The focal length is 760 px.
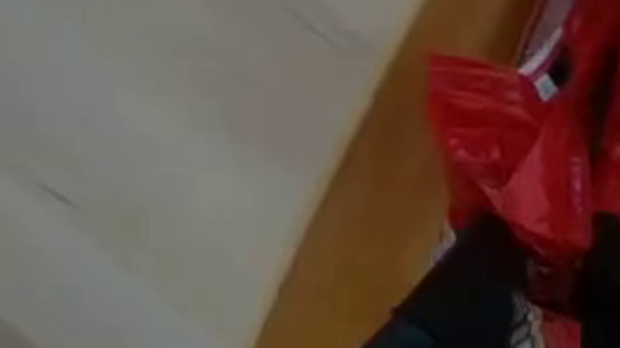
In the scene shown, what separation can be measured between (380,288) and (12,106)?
0.108 metres

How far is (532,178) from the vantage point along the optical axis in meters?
0.101

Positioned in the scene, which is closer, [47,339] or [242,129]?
[242,129]

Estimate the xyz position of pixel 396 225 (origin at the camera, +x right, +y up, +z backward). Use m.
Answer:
(0.020, -0.012, -0.173)

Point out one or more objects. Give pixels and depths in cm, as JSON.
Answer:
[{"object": "red candy packet", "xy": [506, 138], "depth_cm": 10.4}]

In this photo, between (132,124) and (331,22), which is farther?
(132,124)

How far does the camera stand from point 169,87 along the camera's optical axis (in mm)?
192

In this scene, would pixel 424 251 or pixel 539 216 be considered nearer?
pixel 539 216

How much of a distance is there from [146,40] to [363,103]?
0.057 metres

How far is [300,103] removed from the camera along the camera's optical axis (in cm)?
17.8

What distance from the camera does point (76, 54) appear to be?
0.201 meters

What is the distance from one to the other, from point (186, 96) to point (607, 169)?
0.108m

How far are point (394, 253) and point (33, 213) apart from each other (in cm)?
10.3

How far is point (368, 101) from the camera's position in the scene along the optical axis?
168 millimetres

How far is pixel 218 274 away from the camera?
0.660 feet

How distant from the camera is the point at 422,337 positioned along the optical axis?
6.9 centimetres

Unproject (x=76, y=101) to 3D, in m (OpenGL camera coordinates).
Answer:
(-0.057, 0.019, -0.205)

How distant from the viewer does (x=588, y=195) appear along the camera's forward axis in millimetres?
104
